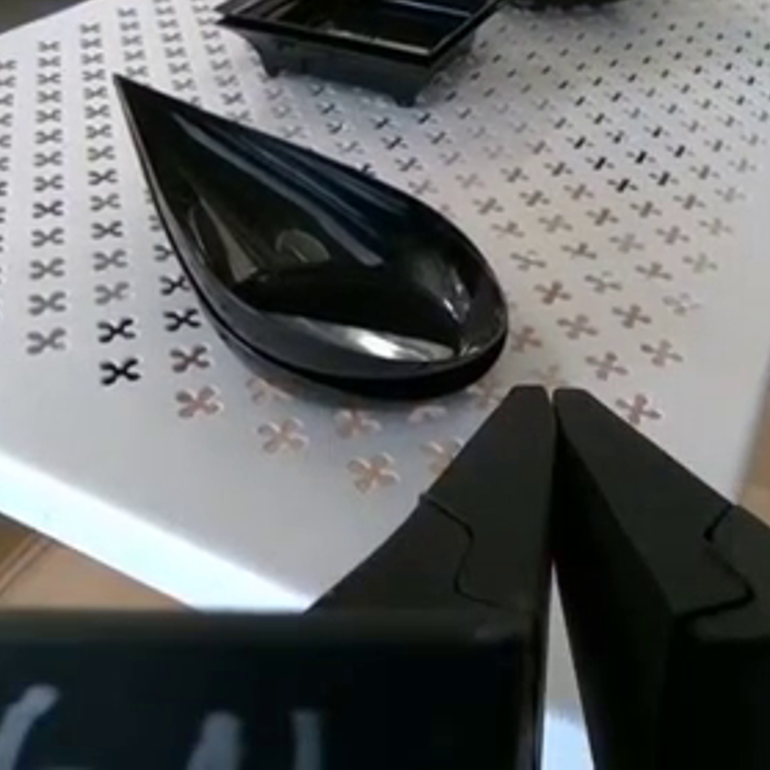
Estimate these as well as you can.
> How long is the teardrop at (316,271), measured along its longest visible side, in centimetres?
6.6 centimetres
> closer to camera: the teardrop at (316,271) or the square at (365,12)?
The teardrop
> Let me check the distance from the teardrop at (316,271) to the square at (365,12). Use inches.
5.2 inches
